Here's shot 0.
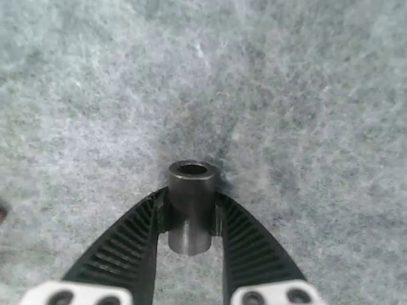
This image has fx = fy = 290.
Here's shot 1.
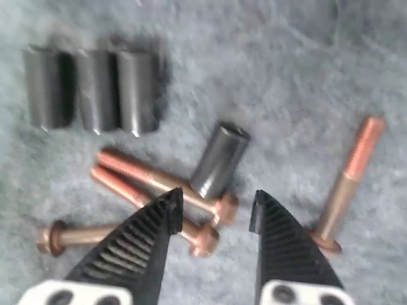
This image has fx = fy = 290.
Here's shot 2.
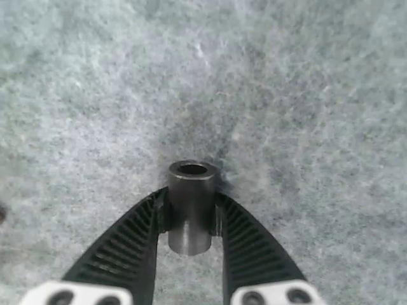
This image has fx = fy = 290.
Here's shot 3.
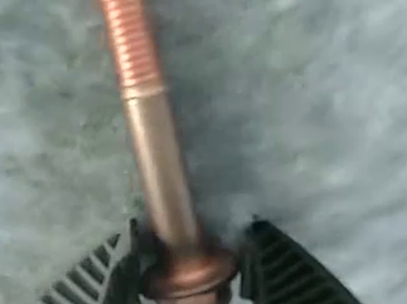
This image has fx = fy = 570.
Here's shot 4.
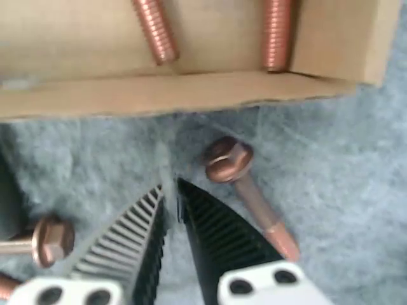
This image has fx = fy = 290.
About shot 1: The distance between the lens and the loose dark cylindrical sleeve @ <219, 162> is 0.144 m.
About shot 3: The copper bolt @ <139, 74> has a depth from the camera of 0.112 m.
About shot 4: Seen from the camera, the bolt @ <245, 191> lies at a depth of 0.131 m.
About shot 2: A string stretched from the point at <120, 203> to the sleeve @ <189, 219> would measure 0.037 m.
